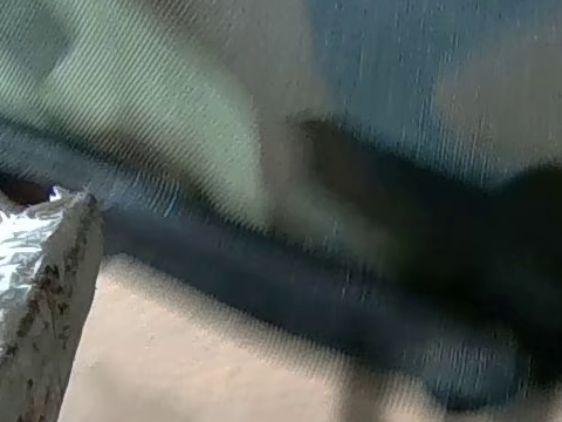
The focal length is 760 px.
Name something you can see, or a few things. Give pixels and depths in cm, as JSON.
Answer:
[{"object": "bag", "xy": [299, 54], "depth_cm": 17.1}]

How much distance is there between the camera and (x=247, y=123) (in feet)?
0.61

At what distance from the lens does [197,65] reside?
187 millimetres

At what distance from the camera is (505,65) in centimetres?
14.9

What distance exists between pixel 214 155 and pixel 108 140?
3.7 cm

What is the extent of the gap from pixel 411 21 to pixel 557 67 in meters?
0.03

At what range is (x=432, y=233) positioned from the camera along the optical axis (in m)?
0.17

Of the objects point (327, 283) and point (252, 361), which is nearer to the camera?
point (327, 283)

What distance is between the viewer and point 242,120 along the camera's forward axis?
7.37 inches

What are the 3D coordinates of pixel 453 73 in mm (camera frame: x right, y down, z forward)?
(35, -28, 155)

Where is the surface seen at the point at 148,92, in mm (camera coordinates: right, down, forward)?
(-34, -30, 200)

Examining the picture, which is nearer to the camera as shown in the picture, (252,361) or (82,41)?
(82,41)

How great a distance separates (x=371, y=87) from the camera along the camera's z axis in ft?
0.54

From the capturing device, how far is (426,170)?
0.548 ft

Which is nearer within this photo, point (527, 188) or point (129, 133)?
point (527, 188)

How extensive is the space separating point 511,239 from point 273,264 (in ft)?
0.21

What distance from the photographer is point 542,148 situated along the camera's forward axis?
0.15 meters

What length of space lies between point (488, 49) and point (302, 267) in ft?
0.24
